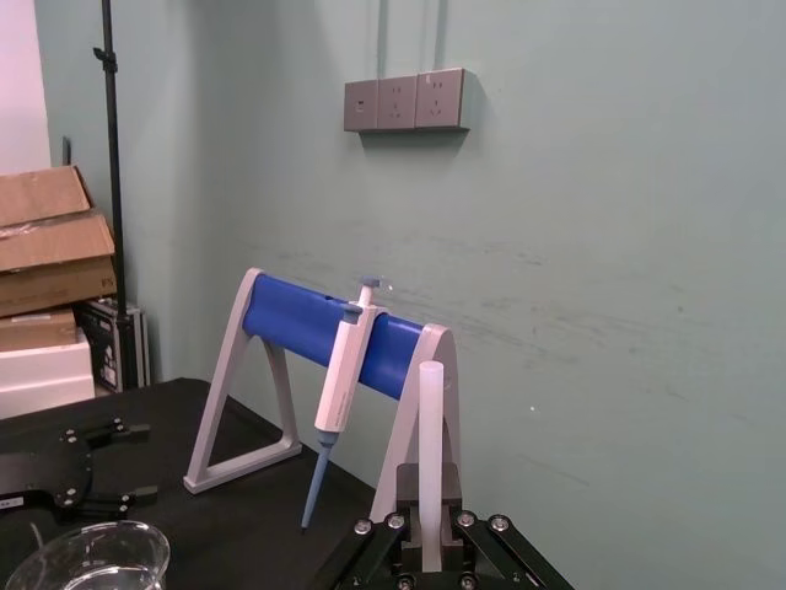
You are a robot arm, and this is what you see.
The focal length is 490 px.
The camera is 39.3 cm above the table.
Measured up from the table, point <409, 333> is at 25.9 cm.
